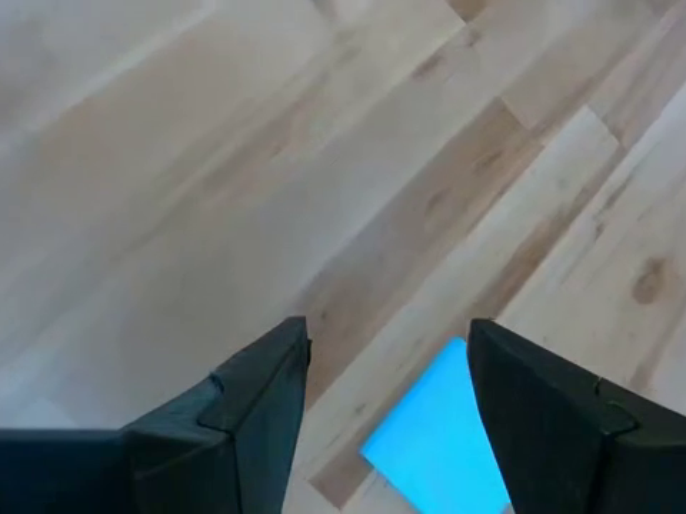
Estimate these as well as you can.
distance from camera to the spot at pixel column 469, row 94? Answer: 27.8 cm
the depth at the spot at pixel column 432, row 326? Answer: 24.8 cm
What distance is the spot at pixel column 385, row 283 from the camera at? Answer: 24.5 cm
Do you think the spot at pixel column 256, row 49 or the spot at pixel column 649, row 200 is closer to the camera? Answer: the spot at pixel column 256, row 49
